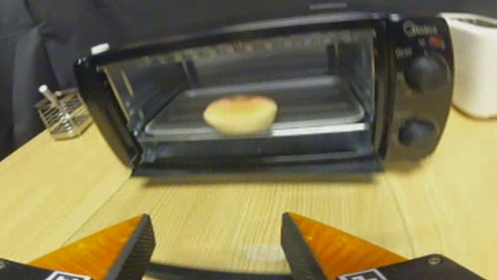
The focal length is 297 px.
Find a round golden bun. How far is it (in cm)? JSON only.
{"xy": [241, 112], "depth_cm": 27.5}
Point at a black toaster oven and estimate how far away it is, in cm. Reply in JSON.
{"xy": [267, 88], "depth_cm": 41.8}
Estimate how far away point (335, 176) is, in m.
0.272
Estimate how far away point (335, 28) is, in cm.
21.5
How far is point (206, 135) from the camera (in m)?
0.299
